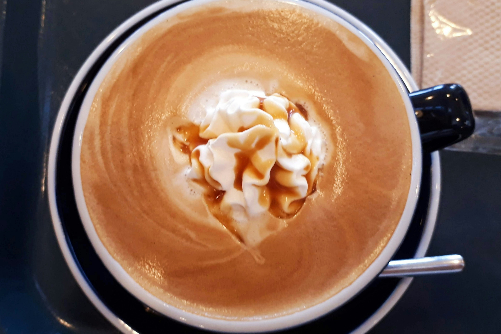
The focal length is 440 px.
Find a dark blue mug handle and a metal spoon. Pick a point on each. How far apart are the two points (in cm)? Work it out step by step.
Dark blue mug handle: at (443, 115), depth ~ 13.8 cm
Metal spoon: at (424, 266), depth ~ 14.7 cm
Difference across the image ~ 5.0 cm
Depth difference = 14.7 - 13.8 = 0.9 cm
Straight-line distance = sqrt(difference across the image**2 + depth difference**2) = sqrt(5.0**2 + 0.9**2) = 5.1 cm
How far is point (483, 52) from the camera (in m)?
0.186
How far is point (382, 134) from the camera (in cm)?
13.2
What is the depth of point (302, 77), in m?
0.137
